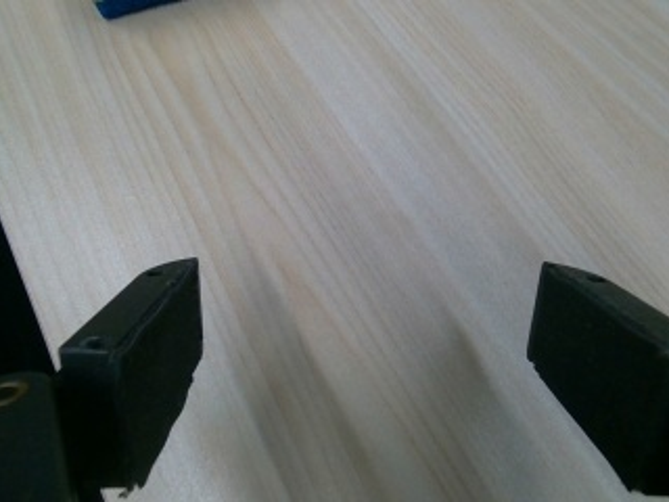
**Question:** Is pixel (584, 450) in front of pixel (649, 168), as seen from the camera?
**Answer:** Yep

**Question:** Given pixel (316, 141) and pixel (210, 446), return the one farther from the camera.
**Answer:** pixel (316, 141)

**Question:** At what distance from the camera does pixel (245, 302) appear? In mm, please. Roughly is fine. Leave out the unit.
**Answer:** 127

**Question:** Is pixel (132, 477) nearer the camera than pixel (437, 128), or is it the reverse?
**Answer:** pixel (132, 477)

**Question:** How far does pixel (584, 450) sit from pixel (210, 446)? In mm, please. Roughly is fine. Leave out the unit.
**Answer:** 94

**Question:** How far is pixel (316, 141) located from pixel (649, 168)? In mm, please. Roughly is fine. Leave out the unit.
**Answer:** 101

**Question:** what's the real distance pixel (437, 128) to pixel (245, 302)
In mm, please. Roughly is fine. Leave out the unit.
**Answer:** 80

